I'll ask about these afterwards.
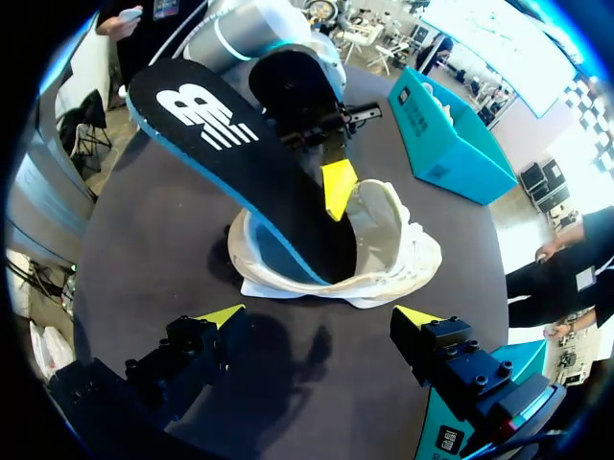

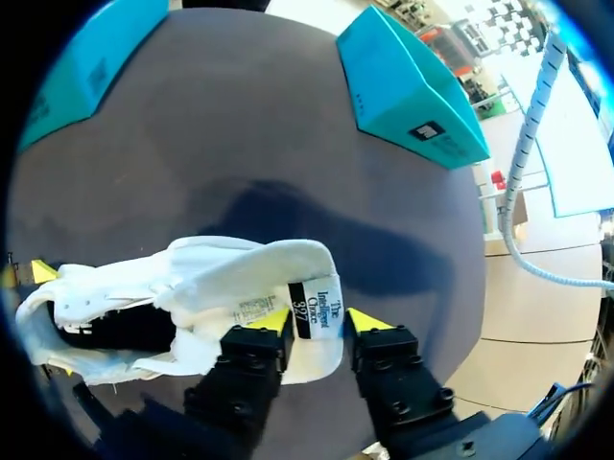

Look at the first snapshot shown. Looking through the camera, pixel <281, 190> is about 10.7 centimetres away.
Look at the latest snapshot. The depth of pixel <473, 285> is 50.8 centimetres.
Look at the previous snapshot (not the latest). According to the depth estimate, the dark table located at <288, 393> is 19.5 centimetres from the camera.
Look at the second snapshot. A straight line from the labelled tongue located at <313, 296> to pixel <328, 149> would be 20.7 centimetres long.
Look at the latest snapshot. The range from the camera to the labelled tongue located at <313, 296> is 11.9 centimetres.
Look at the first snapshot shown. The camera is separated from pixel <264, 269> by 16.1 centimetres.
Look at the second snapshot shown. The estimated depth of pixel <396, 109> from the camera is 23.4 centimetres.
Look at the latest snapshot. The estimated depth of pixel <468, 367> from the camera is 131.9 centimetres.
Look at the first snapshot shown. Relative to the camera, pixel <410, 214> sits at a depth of 34.7 centimetres.
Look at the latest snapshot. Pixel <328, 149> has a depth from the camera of 25.7 centimetres.
